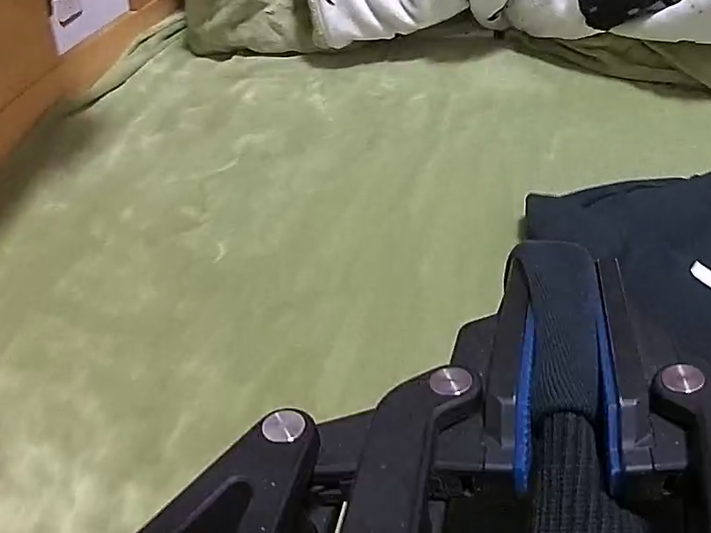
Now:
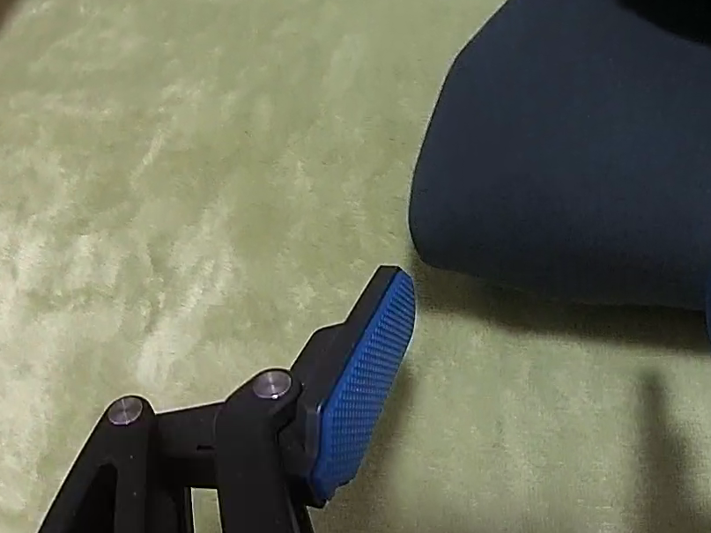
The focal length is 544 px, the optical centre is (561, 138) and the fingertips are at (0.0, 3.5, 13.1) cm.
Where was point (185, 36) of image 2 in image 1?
[196, 300]
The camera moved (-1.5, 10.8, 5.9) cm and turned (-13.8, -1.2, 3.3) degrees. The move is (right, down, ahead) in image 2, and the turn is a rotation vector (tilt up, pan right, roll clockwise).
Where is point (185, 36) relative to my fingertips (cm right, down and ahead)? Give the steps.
In image 1: (196, 300)
Lens distortion: too large to triangulate
Estimated depth ≈ 25.1 cm
Right of the camera ≈ -21.3 cm
Down from the camera ≈ -5.8 cm
From the fingertips = (right, down, depth) - fingertips = (-21.3, -5.8, 25.1) - (0.0, 3.5, 13.1) = (-21.3, -9.3, 12.0) cm
Between the fingers? no
